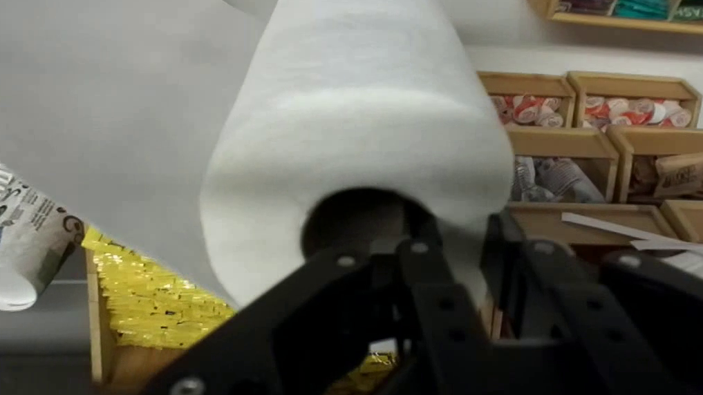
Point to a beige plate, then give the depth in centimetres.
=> No beige plate in view
Point to any roll, then give the depth in centimetres.
=> (x=354, y=62), 13.8 centimeters
Is pixel (x=580, y=127) or is pixel (x=377, y=161) the farther one from the camera?
=> pixel (x=580, y=127)
